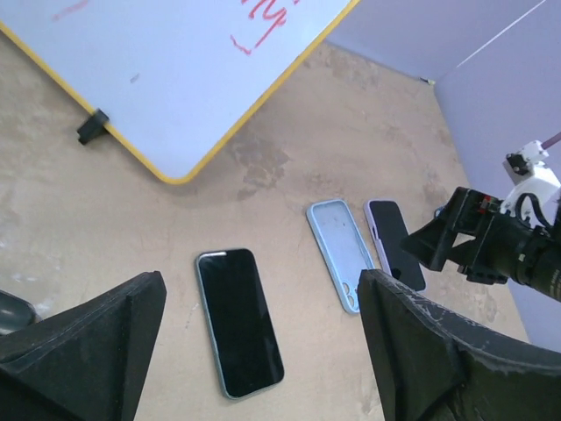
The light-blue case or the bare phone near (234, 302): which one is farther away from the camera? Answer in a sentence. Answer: Depth comparison of the light-blue case and the bare phone near (234, 302): the farther is the light-blue case.
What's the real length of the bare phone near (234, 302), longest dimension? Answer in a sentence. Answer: The longest side of the bare phone near (234, 302) is approximately 144 millimeters.
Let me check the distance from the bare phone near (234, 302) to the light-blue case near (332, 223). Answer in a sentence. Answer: The estimated distance from the light-blue case near (332, 223) to the bare phone near (234, 302) is 193 millimeters.
